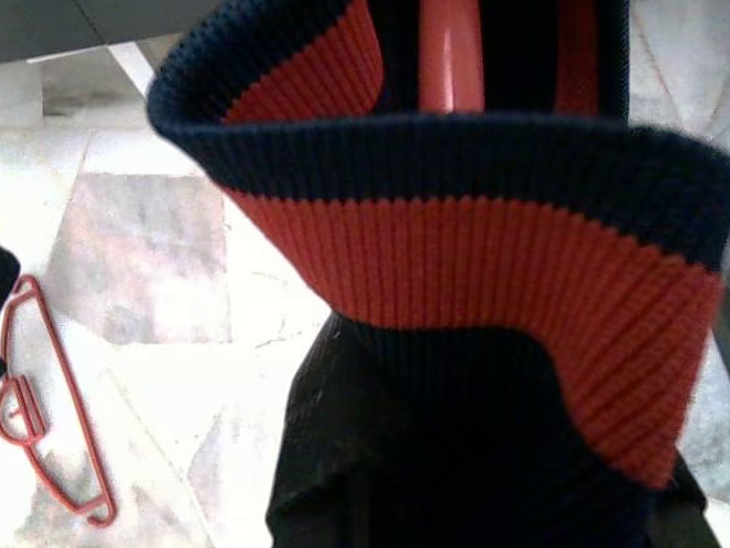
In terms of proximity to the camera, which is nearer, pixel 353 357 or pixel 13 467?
pixel 353 357

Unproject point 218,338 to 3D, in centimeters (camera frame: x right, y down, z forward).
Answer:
(-19.1, 8.4, 67.1)

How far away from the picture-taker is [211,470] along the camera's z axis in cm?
62.5

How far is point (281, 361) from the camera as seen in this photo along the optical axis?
66.2 cm

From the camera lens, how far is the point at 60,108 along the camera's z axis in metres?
0.781

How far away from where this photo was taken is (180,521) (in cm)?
60.9

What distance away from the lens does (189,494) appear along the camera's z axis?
617mm

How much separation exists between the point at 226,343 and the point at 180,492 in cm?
18.6

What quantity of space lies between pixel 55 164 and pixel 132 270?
0.218m

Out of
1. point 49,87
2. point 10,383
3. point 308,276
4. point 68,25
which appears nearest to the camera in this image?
point 308,276

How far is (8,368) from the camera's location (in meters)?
0.655

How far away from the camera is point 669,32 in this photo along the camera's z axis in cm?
81.3

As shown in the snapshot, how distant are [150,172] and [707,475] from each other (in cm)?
82.8

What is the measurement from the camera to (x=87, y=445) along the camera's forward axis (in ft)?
2.074

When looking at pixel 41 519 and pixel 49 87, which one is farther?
pixel 49 87

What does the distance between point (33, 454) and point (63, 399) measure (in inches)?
2.79

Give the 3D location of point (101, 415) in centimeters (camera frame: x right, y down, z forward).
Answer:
(-33.2, 17.8, 64.3)

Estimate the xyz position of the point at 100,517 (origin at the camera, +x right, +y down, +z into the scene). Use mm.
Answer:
(-316, 292, 609)

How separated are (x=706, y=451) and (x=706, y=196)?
73.2 cm

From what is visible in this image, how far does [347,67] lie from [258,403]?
630 millimetres

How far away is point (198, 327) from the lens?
0.675 meters

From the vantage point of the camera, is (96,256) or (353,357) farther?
(96,256)

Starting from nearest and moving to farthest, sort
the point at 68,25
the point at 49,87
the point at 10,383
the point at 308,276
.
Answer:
the point at 308,276 < the point at 68,25 < the point at 10,383 < the point at 49,87
